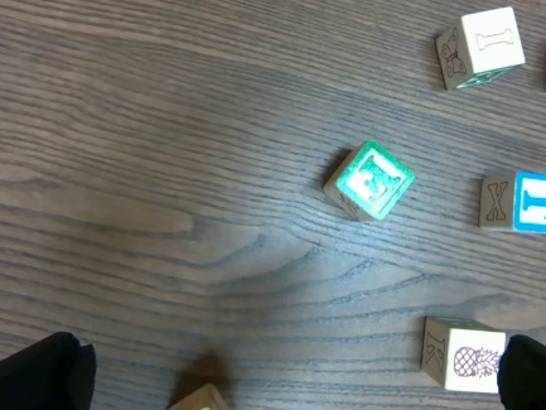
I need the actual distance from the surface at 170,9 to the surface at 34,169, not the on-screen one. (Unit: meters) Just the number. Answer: 0.114
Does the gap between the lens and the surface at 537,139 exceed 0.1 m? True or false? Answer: true
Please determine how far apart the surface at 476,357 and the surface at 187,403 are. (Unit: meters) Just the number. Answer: 0.147
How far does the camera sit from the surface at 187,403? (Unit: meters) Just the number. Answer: 0.206
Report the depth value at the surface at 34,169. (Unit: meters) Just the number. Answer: 0.219
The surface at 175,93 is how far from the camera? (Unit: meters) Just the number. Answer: 0.227
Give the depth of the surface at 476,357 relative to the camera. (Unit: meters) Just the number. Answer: 0.201
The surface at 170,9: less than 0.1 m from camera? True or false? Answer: false
